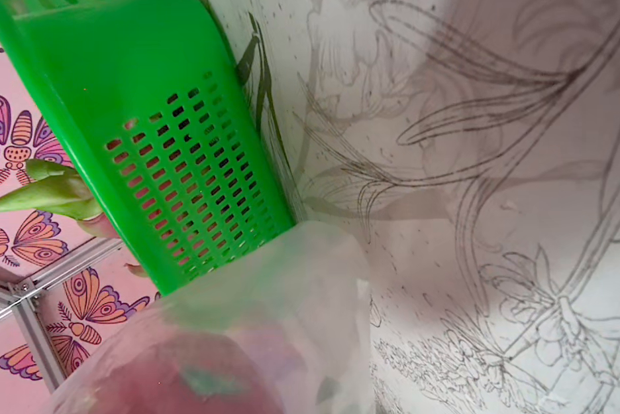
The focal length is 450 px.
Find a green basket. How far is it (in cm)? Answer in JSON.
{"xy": [117, 48], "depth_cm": 21.6}
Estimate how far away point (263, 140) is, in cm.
29.5
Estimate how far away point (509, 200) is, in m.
0.120
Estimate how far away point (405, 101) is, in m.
0.138
